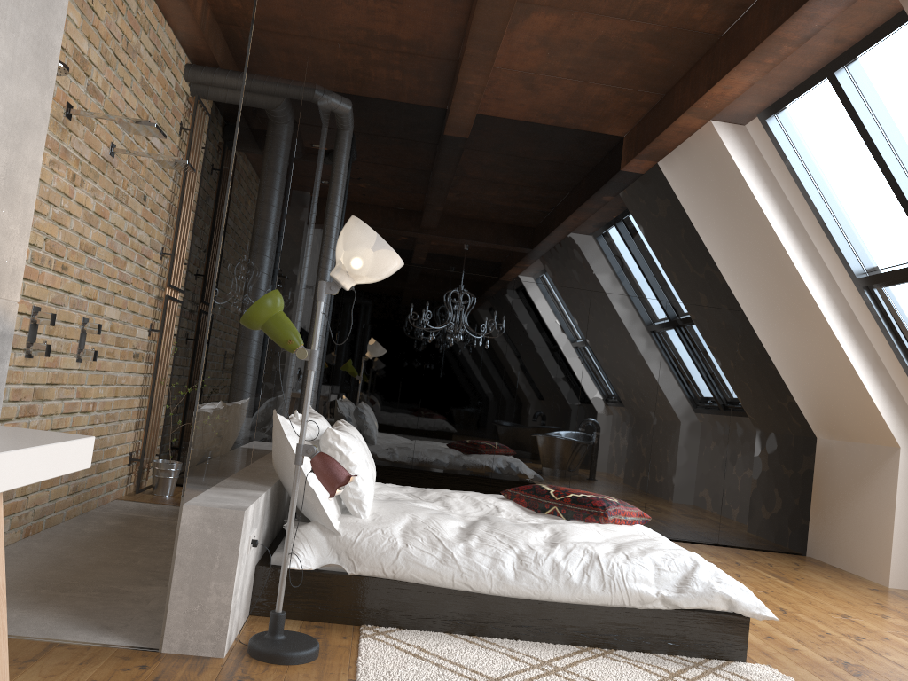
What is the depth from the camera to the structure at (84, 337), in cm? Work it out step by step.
Opposite edges: (86, 317), (79, 362)
Real span across the line of sight ≈ 25.3 cm
Apparent span = sqrt((86 - 79)^2 + (362 - 317)^2) = 46 px
Focal length ≈ 790 px
Depth = focal length * real span / apparent span = 790 * 25.3 / 46 = 434.5 cm
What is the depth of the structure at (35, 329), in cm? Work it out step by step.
Opposite edges: (39, 306), (30, 358)
Real span across the line of sight ≈ 24.6 cm
Apparent span = sqrt((39 - 30)^2 + (358 - 306)^2) = 53 px
Depth = focal length * real span / apparent span = 790 * 24.6 / 53 = 366.7 cm
